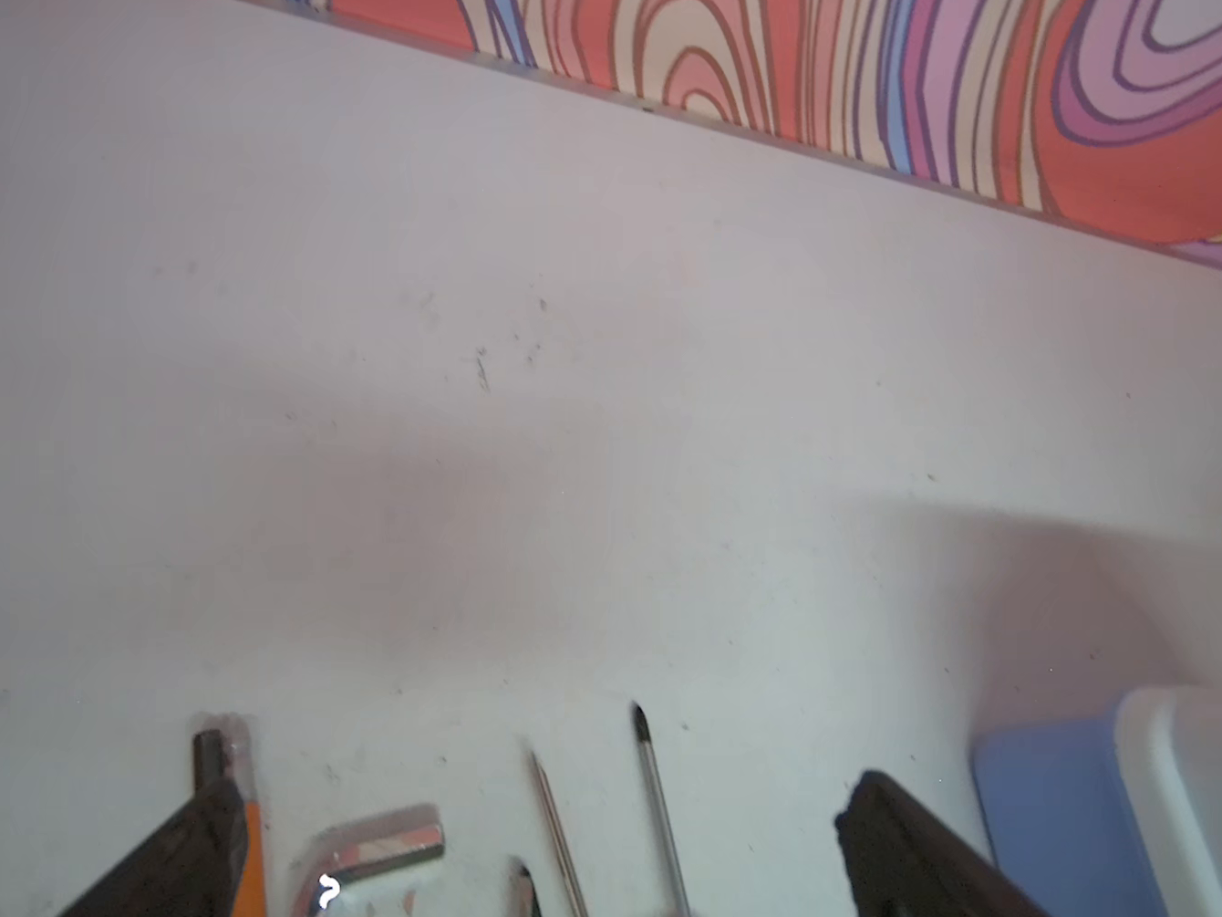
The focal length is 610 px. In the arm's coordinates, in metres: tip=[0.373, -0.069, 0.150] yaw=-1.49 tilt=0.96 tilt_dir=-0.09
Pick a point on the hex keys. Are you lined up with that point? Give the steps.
Hex keys: pixel (380, 843)
Going straight down, the gripper lands at: (440, 813)
Error right in the image ≈ -0.020 m
Error up in the image ≈ -0.008 m
Image right, in the arm's axes = (cos(yaw), sin(yaw)) = (cos(-1.49), sin(-1.49)) = (0.081, -0.997)
Image up, in the arm's axes = (-sin(yaw), cos(yaw)) = (0.997, 0.081)
Move = error right × image right + error up × image up = -0.020 × (0.081, -0.997) + (-0.008) × (0.997, 0.081) = (-0.010, 0.019) m
Target = tip + move = (0.373, -0.069) + (-0.010, 0.019) = (0.363, -0.050) m
Distance to move = √((-0.010)² + 0.019²) = 0.021 m
Lined up (within 0.02 m)? 0.021 ≥ 0.02, so no
